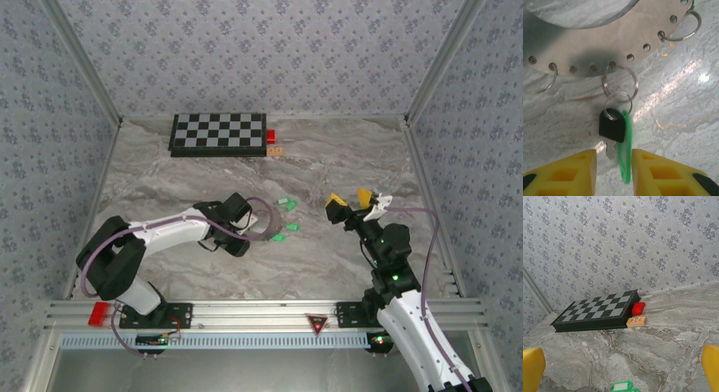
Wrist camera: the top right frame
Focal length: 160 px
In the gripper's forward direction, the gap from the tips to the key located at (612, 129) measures 2 cm.
